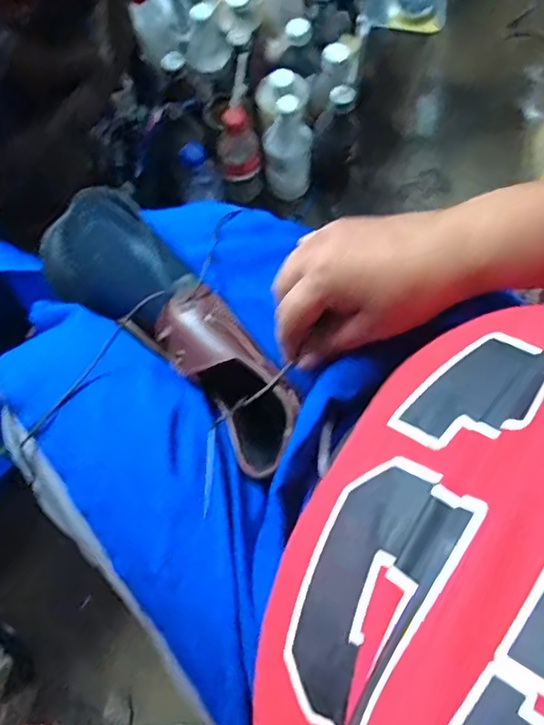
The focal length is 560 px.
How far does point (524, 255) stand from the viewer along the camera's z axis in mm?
299

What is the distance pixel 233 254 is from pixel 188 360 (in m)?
0.087

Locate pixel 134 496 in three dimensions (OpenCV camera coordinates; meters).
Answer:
(-0.086, 0.084, 0.349)

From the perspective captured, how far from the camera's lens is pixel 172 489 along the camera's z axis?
0.349 metres

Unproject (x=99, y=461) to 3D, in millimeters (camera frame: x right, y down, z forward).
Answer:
(-112, 64, 359)

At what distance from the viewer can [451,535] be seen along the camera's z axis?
18.7cm

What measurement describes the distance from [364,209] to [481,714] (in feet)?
2.763

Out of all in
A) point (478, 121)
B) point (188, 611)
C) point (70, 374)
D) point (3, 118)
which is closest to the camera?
point (188, 611)

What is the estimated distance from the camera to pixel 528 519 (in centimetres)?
16.9

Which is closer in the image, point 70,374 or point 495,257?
point 495,257

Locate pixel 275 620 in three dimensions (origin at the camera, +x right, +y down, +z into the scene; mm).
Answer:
(1, 120, 259)

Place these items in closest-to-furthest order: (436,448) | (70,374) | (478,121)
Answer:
(436,448), (70,374), (478,121)

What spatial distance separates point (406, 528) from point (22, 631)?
2.412ft

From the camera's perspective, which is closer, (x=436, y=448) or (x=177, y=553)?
(x=436, y=448)

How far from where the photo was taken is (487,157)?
37.99 inches

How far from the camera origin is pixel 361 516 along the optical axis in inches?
9.44

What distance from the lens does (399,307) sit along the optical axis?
1.033ft

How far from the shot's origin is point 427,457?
0.766ft

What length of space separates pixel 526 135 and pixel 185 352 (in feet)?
2.814

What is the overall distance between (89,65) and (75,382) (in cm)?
42.2

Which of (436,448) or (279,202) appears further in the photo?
(279,202)

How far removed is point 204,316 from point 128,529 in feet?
0.482

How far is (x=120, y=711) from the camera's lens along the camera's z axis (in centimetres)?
71.4
